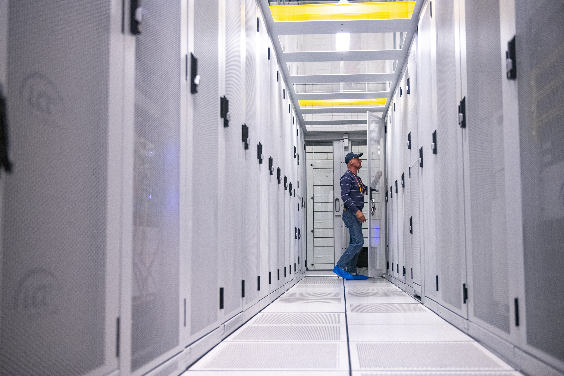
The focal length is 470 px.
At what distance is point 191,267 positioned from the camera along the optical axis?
1.95m

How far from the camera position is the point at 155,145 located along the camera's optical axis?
5.23ft

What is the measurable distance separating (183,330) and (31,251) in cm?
98

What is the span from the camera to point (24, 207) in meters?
0.94

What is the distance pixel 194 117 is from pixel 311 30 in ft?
9.22

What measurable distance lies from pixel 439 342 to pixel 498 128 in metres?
1.05

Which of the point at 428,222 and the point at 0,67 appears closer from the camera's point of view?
the point at 0,67

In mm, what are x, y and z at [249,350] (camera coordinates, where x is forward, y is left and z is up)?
(2123, 145, -736)

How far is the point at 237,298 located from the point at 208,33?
1.52 m

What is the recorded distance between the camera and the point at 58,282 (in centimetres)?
105

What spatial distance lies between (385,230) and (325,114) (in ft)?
7.22

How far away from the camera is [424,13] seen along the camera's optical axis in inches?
149

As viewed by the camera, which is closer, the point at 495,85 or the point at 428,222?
the point at 495,85

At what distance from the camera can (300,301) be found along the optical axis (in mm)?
4141

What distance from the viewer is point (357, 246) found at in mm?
6148

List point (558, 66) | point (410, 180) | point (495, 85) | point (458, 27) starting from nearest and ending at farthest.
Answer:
point (558, 66) → point (495, 85) → point (458, 27) → point (410, 180)

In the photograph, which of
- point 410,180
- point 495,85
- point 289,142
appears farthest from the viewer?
point 289,142

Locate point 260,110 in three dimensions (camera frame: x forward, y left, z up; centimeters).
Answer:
(388, 18, 64)

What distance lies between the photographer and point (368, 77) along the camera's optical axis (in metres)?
5.73

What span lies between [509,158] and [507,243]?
339 millimetres

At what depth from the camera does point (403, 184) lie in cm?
536

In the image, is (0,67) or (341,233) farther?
(341,233)

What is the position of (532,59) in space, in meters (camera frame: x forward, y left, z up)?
(1.60, -0.85, 0.44)
